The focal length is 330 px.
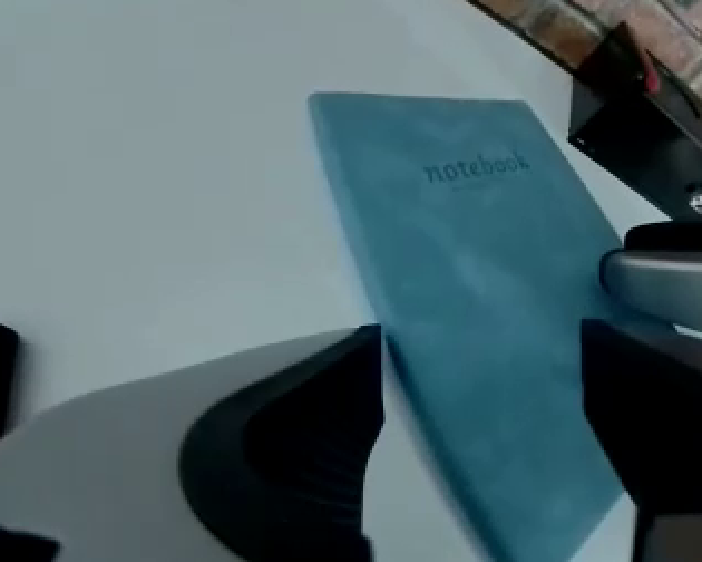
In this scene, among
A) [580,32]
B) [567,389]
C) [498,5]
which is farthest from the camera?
[498,5]

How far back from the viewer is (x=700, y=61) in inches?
6.24

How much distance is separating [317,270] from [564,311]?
106 millimetres

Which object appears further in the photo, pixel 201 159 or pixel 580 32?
pixel 580 32

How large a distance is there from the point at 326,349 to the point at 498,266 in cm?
8.7

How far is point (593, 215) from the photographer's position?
0.15 meters

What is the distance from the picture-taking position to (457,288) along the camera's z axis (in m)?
0.13

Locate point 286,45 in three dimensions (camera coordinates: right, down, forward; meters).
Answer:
(-0.045, -0.122, 0.162)

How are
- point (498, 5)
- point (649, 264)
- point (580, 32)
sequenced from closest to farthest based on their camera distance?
point (649, 264) → point (580, 32) → point (498, 5)

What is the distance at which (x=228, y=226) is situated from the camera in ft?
0.42

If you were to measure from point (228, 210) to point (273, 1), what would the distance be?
0.488 ft

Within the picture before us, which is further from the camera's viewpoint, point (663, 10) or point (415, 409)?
point (663, 10)

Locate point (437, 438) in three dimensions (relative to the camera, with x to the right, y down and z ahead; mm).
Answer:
(25, 52, 112)

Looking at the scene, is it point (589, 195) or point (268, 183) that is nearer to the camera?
point (268, 183)

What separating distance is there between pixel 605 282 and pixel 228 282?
0.15 m

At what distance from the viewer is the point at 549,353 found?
0.433 feet

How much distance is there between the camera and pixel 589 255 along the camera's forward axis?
143 millimetres

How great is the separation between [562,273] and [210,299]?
0.464ft

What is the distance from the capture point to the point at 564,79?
24.2 centimetres

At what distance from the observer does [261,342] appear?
11.8 cm

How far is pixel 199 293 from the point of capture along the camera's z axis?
0.12m

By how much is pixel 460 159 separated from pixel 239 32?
139mm

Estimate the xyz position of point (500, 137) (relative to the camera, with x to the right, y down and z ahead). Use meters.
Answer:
(0.082, -0.079, 0.165)
